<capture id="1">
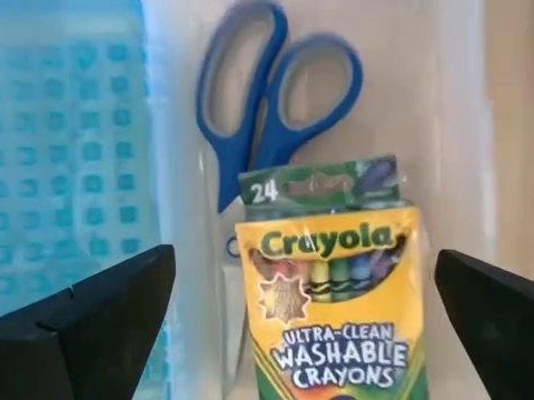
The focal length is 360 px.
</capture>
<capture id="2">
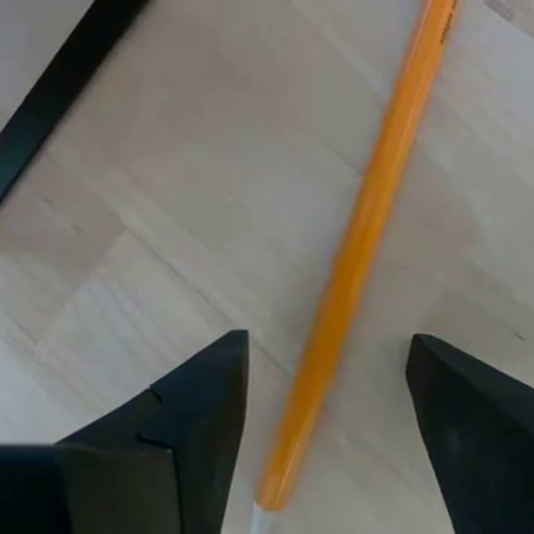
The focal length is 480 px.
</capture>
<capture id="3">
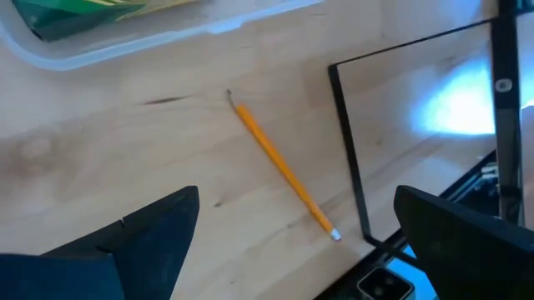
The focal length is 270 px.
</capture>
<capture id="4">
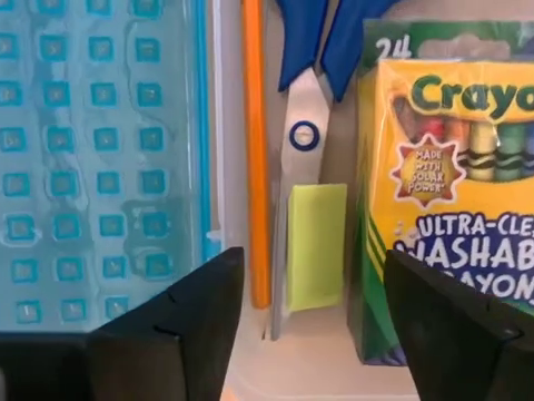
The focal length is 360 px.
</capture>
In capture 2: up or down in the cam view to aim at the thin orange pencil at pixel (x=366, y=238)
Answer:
up
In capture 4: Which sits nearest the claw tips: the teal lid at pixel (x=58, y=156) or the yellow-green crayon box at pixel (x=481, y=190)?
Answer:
the yellow-green crayon box
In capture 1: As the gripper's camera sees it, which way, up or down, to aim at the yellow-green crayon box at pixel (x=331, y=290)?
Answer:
down
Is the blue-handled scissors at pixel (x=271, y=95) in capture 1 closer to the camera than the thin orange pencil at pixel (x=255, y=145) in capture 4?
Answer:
no
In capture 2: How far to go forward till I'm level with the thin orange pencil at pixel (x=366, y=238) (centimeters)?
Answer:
0.7cm
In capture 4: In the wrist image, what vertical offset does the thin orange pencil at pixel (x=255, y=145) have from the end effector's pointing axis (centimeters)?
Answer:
up: 3.1cm
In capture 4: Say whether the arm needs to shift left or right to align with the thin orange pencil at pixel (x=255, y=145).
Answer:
left
